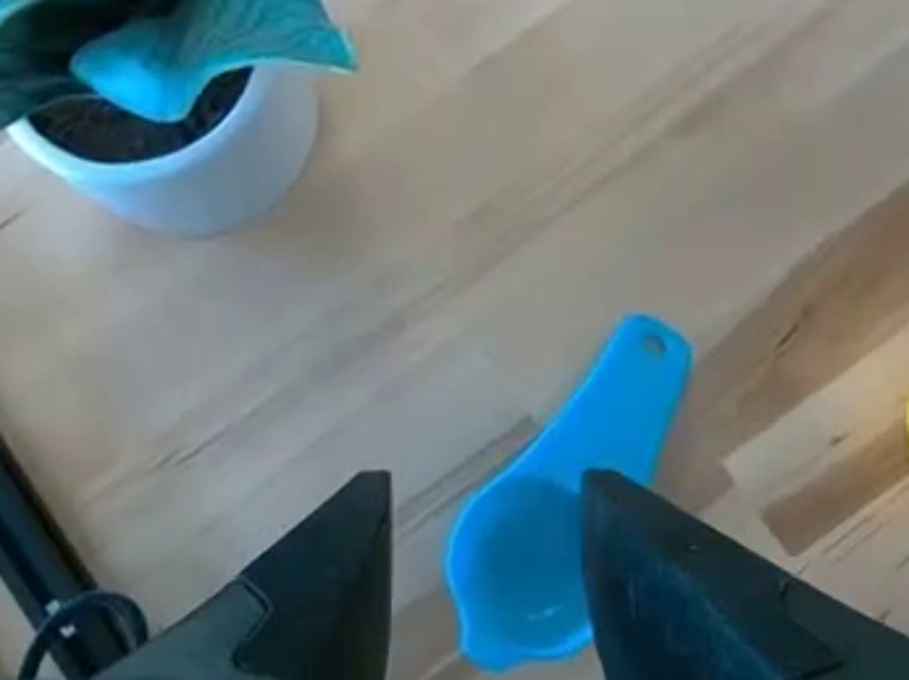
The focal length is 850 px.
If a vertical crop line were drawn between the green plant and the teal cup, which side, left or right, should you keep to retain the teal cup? Right
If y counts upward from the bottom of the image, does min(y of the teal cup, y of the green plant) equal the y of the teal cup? Yes
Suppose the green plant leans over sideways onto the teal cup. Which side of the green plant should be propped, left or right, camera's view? Right
